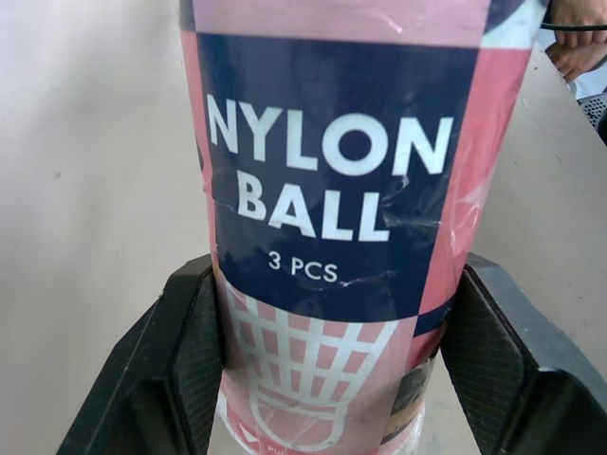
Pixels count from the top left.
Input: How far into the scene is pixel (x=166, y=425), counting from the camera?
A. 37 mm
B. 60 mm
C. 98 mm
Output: B
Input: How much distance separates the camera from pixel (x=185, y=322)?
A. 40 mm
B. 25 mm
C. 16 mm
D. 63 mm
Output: D
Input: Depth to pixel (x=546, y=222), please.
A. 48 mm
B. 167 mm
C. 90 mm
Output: B
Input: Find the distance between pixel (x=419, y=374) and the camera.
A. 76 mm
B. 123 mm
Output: A
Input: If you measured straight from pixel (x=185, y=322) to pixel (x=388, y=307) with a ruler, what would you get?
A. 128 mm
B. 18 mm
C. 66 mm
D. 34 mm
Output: D
